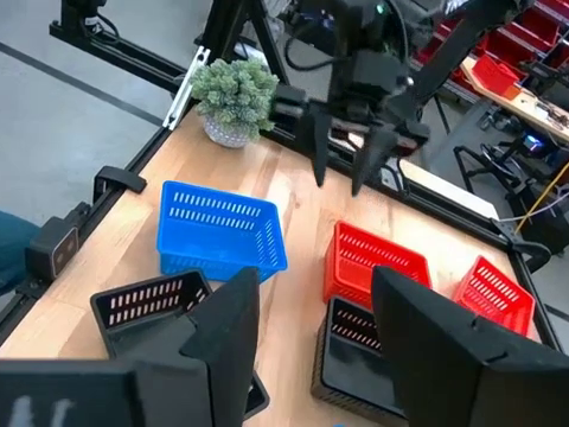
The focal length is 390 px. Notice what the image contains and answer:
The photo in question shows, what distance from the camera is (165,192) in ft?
1.51

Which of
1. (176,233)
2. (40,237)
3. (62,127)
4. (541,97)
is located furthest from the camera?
(541,97)

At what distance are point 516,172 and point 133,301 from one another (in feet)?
12.47

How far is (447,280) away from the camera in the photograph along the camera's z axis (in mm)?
669

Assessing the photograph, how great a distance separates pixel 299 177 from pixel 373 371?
13.94 inches

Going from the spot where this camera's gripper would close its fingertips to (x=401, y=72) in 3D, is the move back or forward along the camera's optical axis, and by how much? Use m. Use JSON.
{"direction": "forward", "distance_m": 0.267}

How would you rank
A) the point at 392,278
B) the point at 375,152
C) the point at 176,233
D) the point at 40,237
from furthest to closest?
the point at 176,233 → the point at 375,152 → the point at 40,237 → the point at 392,278

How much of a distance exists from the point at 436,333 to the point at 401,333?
0.02 metres

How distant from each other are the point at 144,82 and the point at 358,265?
197.1 cm

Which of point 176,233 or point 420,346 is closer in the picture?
point 420,346

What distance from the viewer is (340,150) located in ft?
2.60

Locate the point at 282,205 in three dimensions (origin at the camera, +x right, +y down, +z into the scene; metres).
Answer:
(-0.003, -0.012, 0.623)

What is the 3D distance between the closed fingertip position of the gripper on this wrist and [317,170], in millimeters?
323

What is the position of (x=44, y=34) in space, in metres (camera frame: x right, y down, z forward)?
(-1.315, -0.977, 2.090)

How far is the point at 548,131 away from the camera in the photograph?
234.7cm

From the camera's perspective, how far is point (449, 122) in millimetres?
3993

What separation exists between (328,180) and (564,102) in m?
3.05

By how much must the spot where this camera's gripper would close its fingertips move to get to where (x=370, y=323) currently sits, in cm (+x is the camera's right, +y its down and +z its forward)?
(9.4, 11.3, 35.7)

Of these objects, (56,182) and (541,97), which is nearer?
(56,182)

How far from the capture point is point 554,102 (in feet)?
9.38

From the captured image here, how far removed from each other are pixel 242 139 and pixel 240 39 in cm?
15.8

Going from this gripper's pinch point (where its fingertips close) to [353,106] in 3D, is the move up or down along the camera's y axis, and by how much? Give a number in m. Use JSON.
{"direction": "up", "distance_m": 0.135}

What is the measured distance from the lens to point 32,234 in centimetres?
72.9

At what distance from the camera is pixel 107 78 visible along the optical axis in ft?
6.69

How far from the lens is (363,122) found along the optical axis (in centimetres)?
43.2

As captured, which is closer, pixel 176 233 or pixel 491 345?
pixel 491 345

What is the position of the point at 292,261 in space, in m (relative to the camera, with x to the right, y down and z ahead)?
(0.011, 0.068, 0.547)
